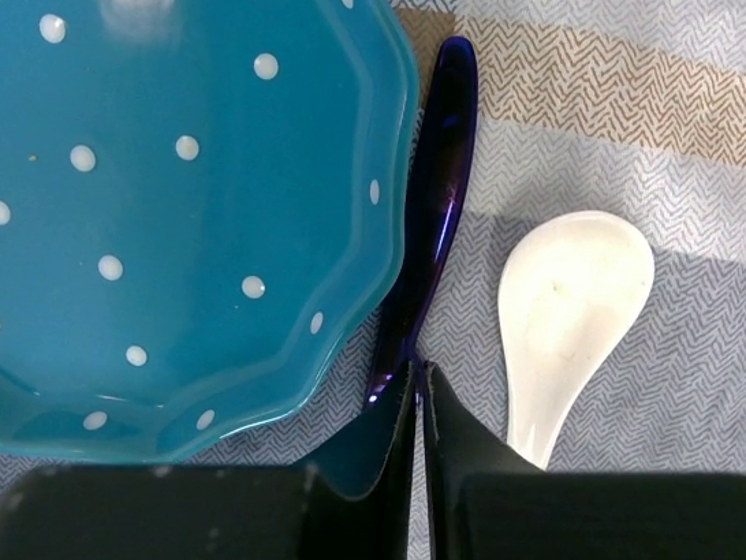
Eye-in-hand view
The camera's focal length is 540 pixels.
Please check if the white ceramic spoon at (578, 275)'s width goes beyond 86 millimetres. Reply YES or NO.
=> NO.
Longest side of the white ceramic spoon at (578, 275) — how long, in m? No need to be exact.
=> 0.06 metres end to end.
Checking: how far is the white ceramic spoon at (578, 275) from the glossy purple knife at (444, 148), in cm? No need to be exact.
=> 5 centimetres
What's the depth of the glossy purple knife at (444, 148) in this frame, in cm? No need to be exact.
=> The camera is 15 centimetres from the glossy purple knife at (444, 148).
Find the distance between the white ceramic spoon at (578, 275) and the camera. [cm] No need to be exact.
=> About 15 centimetres from the camera.
